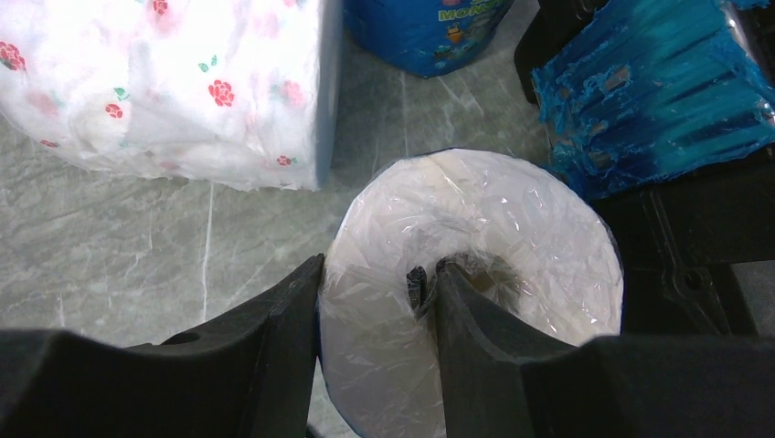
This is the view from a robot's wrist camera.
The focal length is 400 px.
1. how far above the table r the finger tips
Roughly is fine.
9 centimeters.
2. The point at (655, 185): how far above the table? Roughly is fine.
11 centimeters.
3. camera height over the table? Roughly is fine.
24 centimeters.
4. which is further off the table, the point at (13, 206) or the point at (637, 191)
The point at (637, 191).
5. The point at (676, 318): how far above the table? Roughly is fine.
10 centimeters.
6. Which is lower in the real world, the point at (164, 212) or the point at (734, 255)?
The point at (164, 212).
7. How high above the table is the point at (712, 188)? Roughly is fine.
13 centimeters.
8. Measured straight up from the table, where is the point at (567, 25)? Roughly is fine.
10 centimeters.
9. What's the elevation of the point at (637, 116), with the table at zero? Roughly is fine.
11 centimeters.
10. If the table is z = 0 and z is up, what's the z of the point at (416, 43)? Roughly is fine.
4 centimeters.
